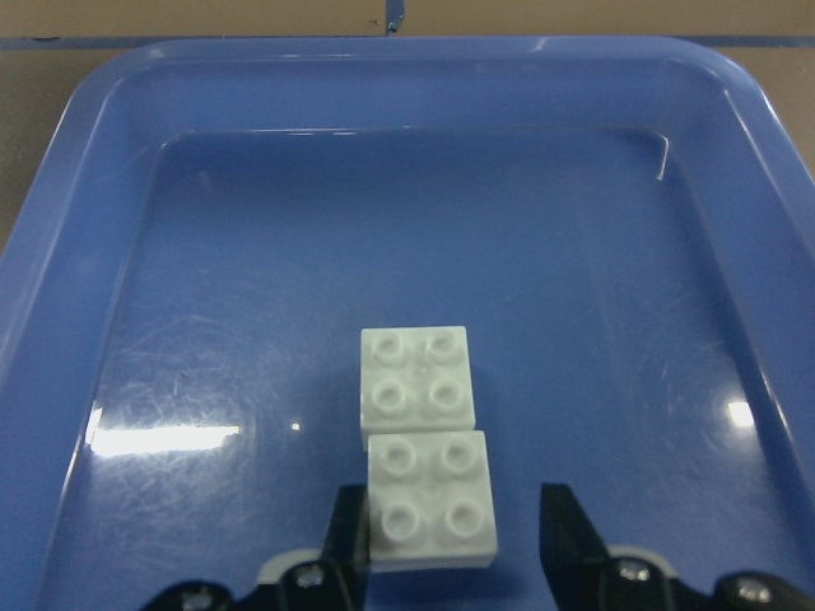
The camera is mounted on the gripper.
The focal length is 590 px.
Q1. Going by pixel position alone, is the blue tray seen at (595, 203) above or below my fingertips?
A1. above

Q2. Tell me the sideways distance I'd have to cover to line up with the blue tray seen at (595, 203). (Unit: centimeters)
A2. 6.2 centimeters to the right

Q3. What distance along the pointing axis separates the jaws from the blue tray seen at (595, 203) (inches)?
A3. roughly 3.4 inches

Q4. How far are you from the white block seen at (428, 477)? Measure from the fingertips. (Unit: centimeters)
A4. roughly 1.7 centimeters

